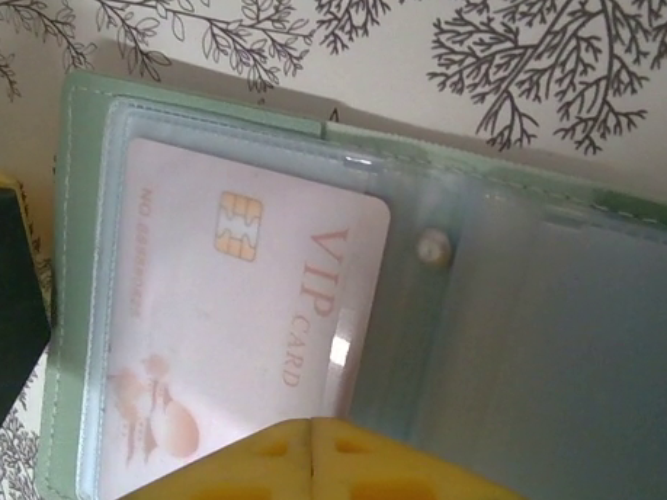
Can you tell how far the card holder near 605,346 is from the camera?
~8.6 cm.

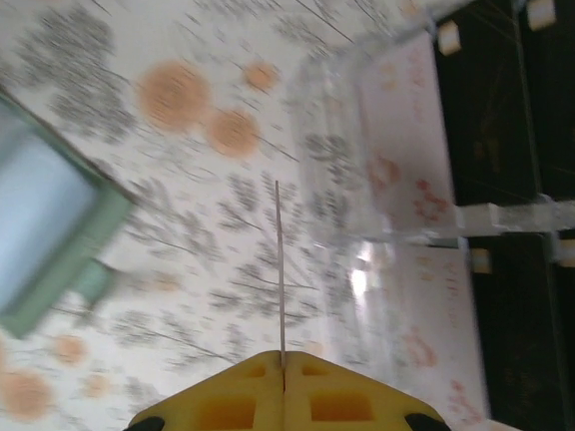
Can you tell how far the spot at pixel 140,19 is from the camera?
~23.0 cm.

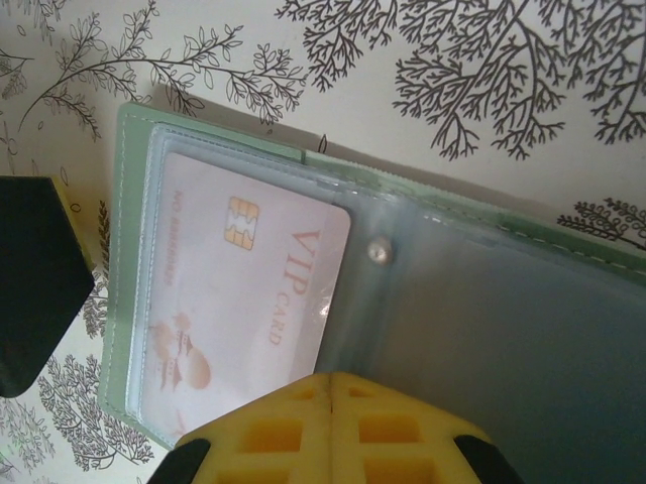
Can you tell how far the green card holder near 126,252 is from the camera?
~12.8 cm.

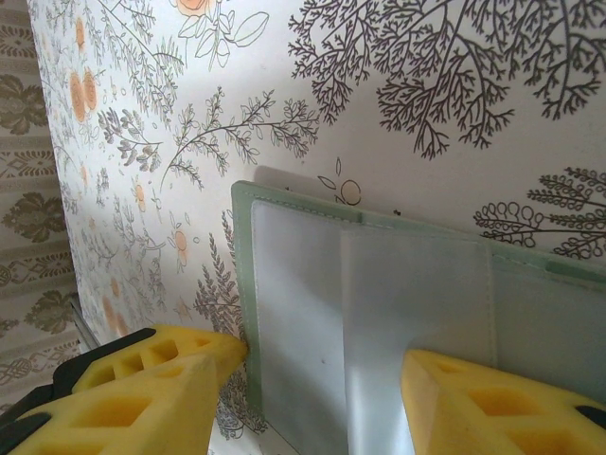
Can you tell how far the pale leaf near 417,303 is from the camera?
~9.4 cm.

